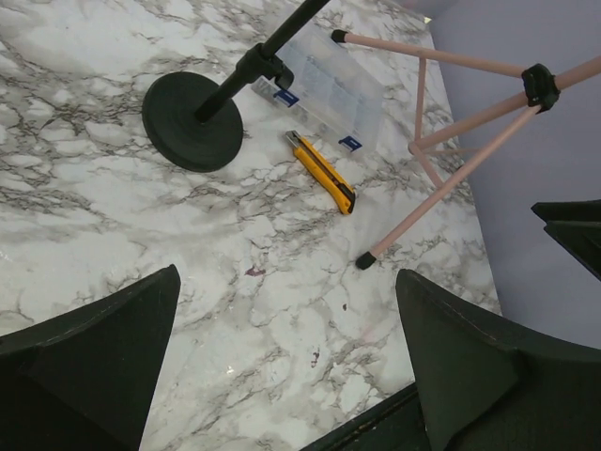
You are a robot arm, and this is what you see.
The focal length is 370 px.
Q: depth of the point at column 327, row 312
Measure in centimeters. Just the number.
A: 48.4
Q: Is it the point at column 533, row 304 or the point at column 37, row 194 that's closer to the camera?
A: point at column 37, row 194
Q: Distance of the point at column 488, row 330 from the lens in centimeters? Just the number.
A: 8.5
